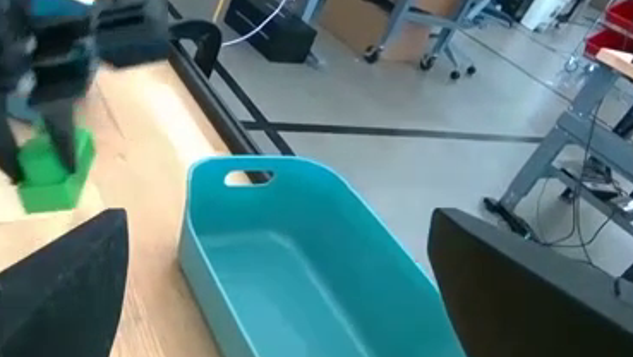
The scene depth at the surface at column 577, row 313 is 2.9 inches.
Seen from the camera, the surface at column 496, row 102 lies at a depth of 157.9 inches.
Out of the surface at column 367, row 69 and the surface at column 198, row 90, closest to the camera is the surface at column 198, row 90.
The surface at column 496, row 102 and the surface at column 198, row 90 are 144.3 inches apart.
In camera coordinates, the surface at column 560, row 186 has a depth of 117.4 inches.
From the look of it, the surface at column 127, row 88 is 23.1 inches from the camera.
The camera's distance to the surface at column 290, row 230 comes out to 18.9 inches.
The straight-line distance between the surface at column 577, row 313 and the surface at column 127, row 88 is 22.8 inches.
